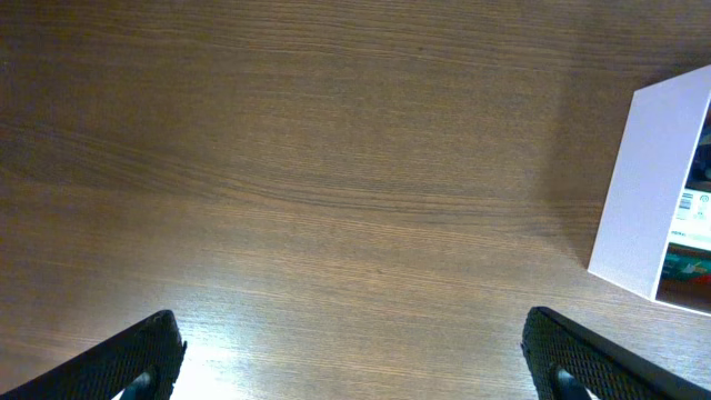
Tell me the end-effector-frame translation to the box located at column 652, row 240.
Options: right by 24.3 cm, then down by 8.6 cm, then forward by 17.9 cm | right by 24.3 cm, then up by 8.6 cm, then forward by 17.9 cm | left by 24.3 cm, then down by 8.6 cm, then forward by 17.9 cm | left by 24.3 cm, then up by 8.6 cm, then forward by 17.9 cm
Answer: right by 24.3 cm, then down by 8.6 cm, then forward by 17.9 cm
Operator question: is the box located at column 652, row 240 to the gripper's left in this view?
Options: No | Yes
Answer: No
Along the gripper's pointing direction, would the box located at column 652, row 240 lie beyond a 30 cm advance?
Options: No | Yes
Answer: No
